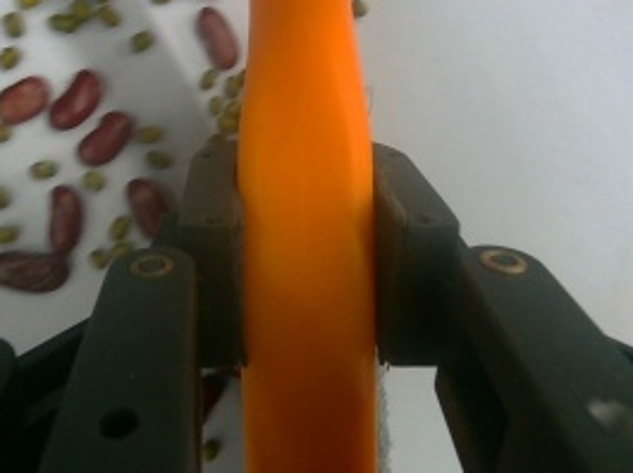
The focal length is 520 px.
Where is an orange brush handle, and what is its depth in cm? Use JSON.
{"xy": [304, 127], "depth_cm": 7.5}
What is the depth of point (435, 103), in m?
0.156
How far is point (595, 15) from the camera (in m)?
0.178
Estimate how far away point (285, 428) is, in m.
0.076
